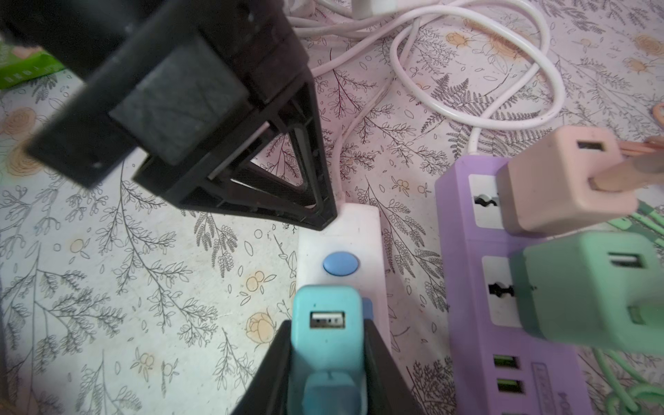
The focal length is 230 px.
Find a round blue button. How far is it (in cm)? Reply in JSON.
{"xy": [340, 264], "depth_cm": 13.0}
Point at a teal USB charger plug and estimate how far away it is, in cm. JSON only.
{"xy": [326, 378], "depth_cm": 7.2}
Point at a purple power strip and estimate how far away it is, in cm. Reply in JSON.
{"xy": [550, 378], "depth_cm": 11.3}
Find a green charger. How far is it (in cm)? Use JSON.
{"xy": [589, 278], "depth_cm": 8.9}
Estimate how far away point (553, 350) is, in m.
0.117
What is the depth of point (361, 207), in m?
0.146
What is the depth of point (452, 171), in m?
0.157
